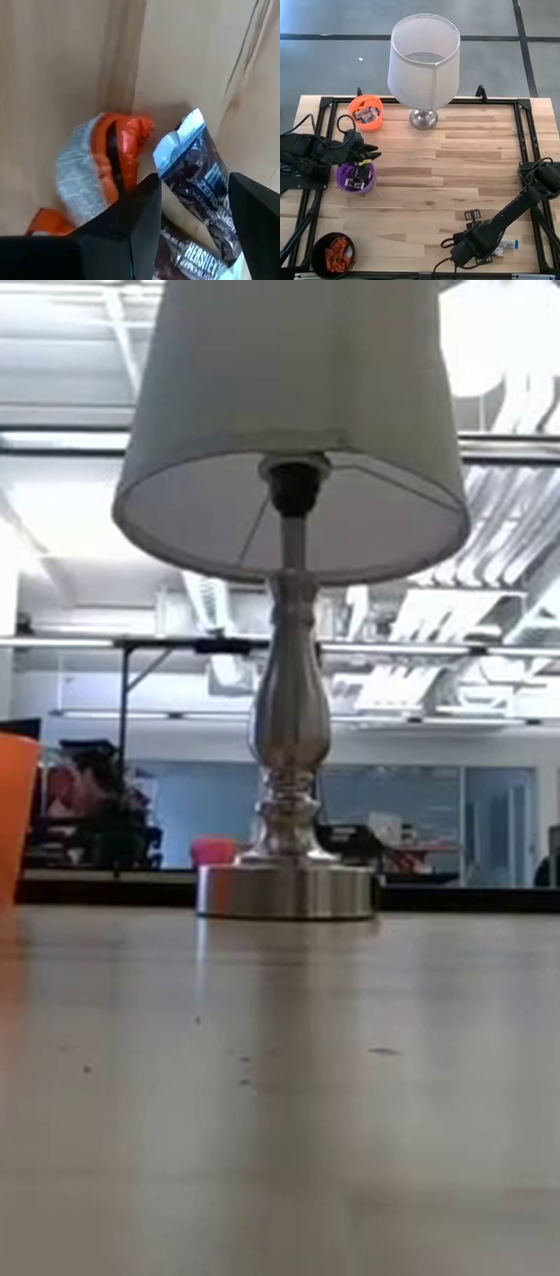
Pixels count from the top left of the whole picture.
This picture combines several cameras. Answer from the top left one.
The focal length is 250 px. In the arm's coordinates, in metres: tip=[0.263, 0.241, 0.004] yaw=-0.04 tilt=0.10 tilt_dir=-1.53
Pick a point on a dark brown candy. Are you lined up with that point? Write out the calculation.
Dark brown candy: pixel (194, 173)
Going straight down, the gripper lands at: (200, 183)
Offset right in the picture ≈ -0.003 m
Offset up in the picture ≈ 0.009 m
Picture right, in the arm's axes = (cos(yaw), sin(yaw)) = (cos(-0.04), sin(-0.04)) = (0.999, -0.040)
Picture up, in the arm's axes = (-sin(yaw), cos(yaw)) = (0.040, 0.999)
Move = offset right × picture right + offset up × picture up = -0.003 × (0.999, -0.040) + 0.009 × (0.040, 0.999) = (-0.003, 0.009) m
Target = tip + move = (0.263, 0.241) + (-0.003, 0.009) = (0.260, 0.250) m
Distance to move = √((-0.003)² + 0.009²) = 0.009 m
Lined up (within 0.02 m)? 0.009 < 0.02, so yes
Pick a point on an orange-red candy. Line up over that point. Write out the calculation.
Orange-red candy: pixel (102, 158)
Going straight down, the gripper lands at: (200, 183)
Offset right in the picture ≈ -0.038 m
Offset up in the picture ≈ 0.018 m
Picture right, in the arm's axes = (cos(yaw), sin(yaw)) = (cos(-0.04), sin(-0.04)) = (0.999, -0.040)
Picture up, in the arm's axes = (-sin(yaw), cos(yaw)) = (0.040, 0.999)
Move = offset right × picture right + offset up × picture up = -0.038 × (0.999, -0.040) + 0.018 × (0.040, 0.999) = (-0.037, 0.020) m
Target = tip + move = (0.263, 0.241) + (-0.037, 0.020) = (0.226, 0.261) m
Distance to move = √((-0.037)² + 0.020²) = 0.042 m
Already lined up (within 0.02 m)? 0.042 ≥ 0.02, so no
